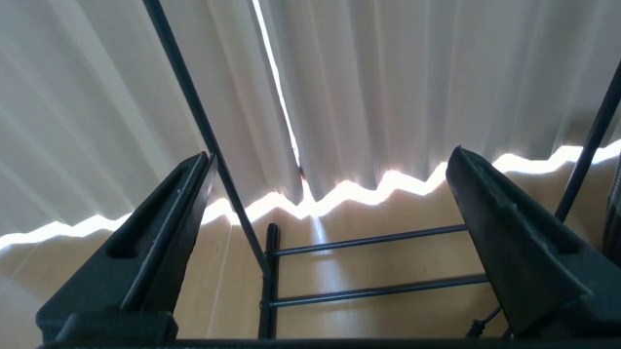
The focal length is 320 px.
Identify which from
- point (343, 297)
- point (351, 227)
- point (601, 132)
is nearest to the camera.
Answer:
point (601, 132)

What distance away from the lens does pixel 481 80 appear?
84.9 centimetres

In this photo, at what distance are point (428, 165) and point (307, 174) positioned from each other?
15.18 inches

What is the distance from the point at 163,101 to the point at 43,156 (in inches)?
19.11

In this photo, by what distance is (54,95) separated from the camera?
2.759 feet

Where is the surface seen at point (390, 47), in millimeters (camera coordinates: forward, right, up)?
(782, 197, 314)

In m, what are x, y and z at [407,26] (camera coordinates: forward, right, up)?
(0.745, 0.226, 0.347)

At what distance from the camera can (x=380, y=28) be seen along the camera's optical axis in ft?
2.470

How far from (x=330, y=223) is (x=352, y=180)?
16.3 cm

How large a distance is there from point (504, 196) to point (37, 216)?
1.577 metres

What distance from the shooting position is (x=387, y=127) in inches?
36.98

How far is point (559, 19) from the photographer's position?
752 millimetres

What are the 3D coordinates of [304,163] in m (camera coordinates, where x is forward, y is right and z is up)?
(0.993, -0.018, 0.036)

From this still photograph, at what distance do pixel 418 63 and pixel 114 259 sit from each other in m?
0.814

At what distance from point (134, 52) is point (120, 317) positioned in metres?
0.836

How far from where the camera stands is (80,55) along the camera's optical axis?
78.1 cm

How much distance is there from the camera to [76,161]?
1.005m

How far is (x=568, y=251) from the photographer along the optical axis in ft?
0.446

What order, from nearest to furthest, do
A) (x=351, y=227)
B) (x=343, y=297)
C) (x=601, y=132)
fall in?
(x=601, y=132) < (x=343, y=297) < (x=351, y=227)

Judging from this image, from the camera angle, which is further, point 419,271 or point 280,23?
point 419,271

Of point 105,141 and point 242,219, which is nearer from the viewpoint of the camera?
point 242,219

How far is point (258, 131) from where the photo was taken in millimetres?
942
